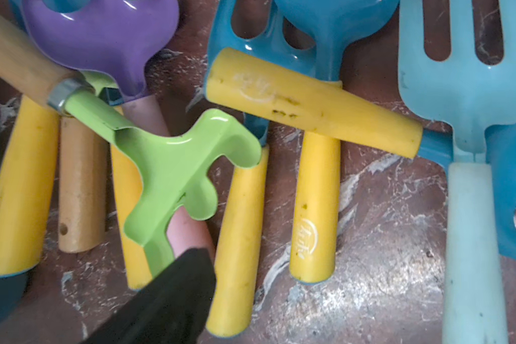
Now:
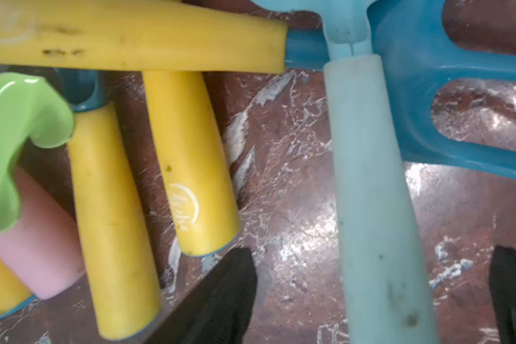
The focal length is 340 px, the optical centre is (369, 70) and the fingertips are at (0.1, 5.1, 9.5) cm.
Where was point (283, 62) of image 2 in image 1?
[416, 152]
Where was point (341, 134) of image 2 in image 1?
[459, 216]
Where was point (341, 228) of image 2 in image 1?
[450, 286]
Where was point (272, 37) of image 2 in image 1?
[413, 133]
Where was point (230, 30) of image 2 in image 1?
[387, 122]
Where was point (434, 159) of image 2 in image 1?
[509, 253]
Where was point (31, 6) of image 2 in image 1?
[276, 81]
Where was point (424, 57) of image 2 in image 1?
[515, 171]
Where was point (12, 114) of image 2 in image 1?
[208, 138]
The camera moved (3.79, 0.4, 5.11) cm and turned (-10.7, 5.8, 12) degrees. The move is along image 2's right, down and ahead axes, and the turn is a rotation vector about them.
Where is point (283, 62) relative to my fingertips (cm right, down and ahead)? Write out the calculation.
Match in image 1: (416, 152)
Lens distortion: small
With the camera's turn undone = (416, 152) rotated by (10.7, -5.8, -12) degrees = (390, 79)
Disparity in x = 390 - 283 = 107 px
Pixels from centre = 390 - 369 = 21 px
Depth = (focal length * move right - pixels from centre * move ahead) / disparity = (340 * 3.79 - 21 * 5.11) / 107 = (1288.6 - 107.31) / 107 = 1181.29 / 107 = 11.0 cm
Right of the camera = (x - centre x) * depth / focal length = (283 - 369) * 11.0 / 340 = -2.8 cm
Down from the camera = (y - centre y) * depth / focal length = (62 - 70) * 11.0 / 340 = -0.3 cm
From the fingertips = (right, down, depth) - fingertips = (-2.8, -0.3, 11.0) - (0.1, 5.1, 9.5) = (-2.9, -5.4, 1.5) cm
Between the fingers? no
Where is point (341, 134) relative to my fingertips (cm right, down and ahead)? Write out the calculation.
Match in image 1: (459, 216)
Lens distortion: small
With the camera's turn undone = (459, 216) rotated by (10.7, -5.8, -12) degrees = (439, 127)
Disparity in x = 439 - 341 = 98 px
Pixels from centre = 439 - 369 = 70 px
Depth = (focal length * move right - pixels from centre * move ahead) / disparity = (340 * 3.79 - 70 * 5.11) / 98 = (1288.6 - 357.7) / 98 = 930.9 / 98 = 9.5 cm
Right of the camera = (x - centre x) * depth / focal length = (341 - 369) * 9.5 / 340 = -0.8 cm
Down from the camera = (y - centre y) * depth / focal length = (134 - 70) * 9.5 / 340 = 1.8 cm
From the fingertips = (right, down, depth) - fingertips = (-0.8, 1.8, 9.5) - (0.1, 5.1, 9.5) = (-0.9, -3.3, 0.0) cm
Between the fingers? no
